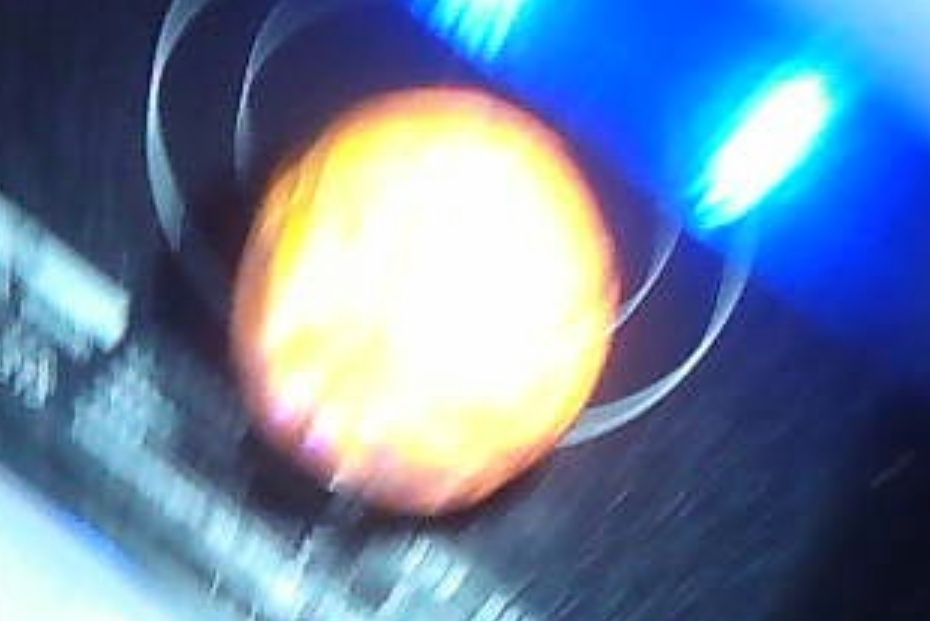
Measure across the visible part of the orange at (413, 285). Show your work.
Real size ~ 7.3 cm
Endpoints: (293, 166), (563, 435)
Size in the image = sqrt((563 - 293)**2 + (435 - 166)**2) = 381 px
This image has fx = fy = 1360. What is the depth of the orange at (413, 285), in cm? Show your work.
Depth = focal length * real size / size in the image = 1360 * 7.3 / 381 = 26.1 cm
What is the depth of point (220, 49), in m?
0.338
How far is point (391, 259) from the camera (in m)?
0.248
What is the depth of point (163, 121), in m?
0.324
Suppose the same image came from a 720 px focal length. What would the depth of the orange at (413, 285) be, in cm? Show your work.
Depth = focal length * real size / size in the image = 720 * 7.3 / 381 = 13.8 cm
